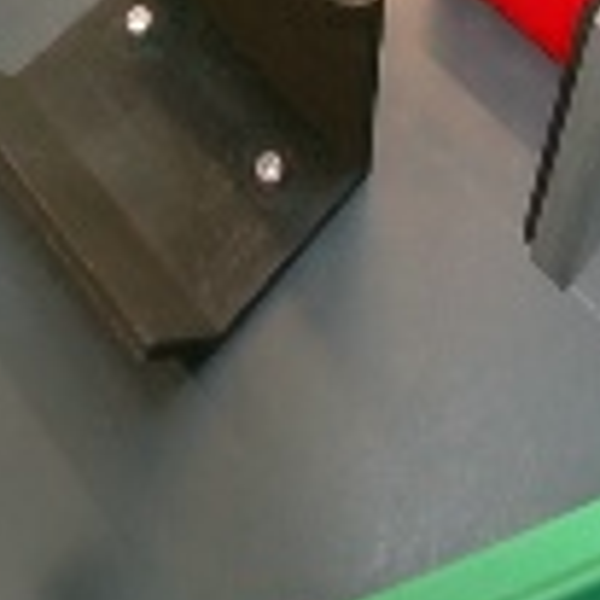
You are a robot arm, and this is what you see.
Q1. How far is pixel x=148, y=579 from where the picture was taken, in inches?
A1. 11.3 in

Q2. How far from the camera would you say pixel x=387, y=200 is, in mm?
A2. 337 mm

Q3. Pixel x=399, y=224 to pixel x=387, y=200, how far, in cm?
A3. 0.9 cm

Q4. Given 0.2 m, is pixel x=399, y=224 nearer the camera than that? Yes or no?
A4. No

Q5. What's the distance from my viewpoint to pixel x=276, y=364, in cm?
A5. 31.3 cm

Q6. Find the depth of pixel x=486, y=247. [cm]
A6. 32.9 cm

